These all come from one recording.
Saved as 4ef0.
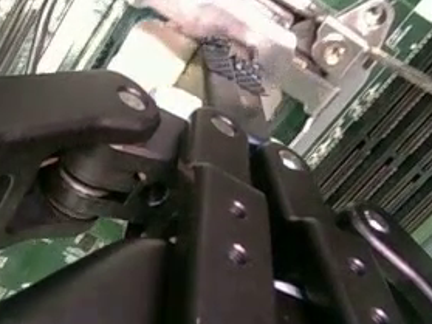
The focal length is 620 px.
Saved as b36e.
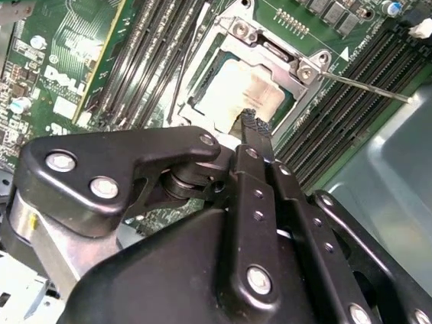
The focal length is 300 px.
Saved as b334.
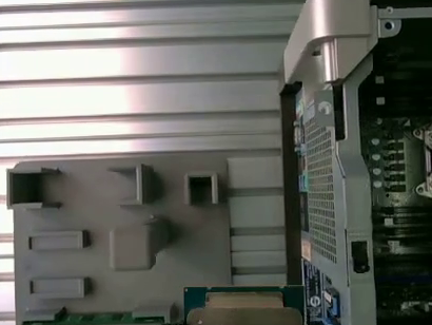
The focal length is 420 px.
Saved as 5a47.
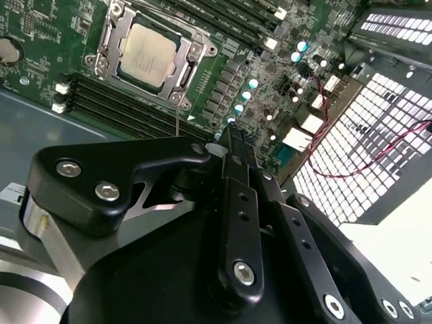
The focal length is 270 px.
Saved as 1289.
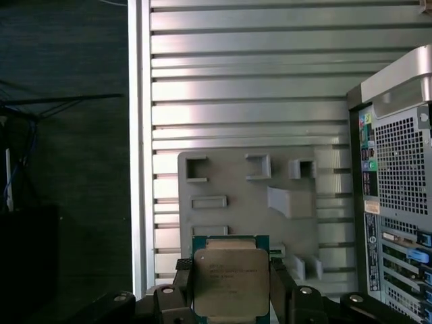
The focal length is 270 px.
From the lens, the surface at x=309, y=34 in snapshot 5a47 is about 8.7 inches away.
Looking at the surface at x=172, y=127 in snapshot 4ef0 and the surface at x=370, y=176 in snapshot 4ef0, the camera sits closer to the surface at x=172, y=127 in snapshot 4ef0.
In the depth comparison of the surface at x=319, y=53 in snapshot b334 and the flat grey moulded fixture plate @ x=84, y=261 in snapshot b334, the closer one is the surface at x=319, y=53 in snapshot b334.
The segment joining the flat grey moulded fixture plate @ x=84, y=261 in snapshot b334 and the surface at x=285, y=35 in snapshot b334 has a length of 12.2 inches.
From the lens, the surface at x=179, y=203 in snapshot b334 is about 16.6 inches away.
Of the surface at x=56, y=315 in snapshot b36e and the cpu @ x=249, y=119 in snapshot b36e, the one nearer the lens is the cpu @ x=249, y=119 in snapshot b36e.
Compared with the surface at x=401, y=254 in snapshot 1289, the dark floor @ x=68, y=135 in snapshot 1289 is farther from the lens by 37.1 inches.
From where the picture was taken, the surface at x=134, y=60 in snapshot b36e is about 7.1 inches away.
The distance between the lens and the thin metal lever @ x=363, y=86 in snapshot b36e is 7.0 inches.
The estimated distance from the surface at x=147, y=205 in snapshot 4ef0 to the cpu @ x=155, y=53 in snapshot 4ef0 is 1.9 inches.
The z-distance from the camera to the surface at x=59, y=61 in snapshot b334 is 17.4 inches.
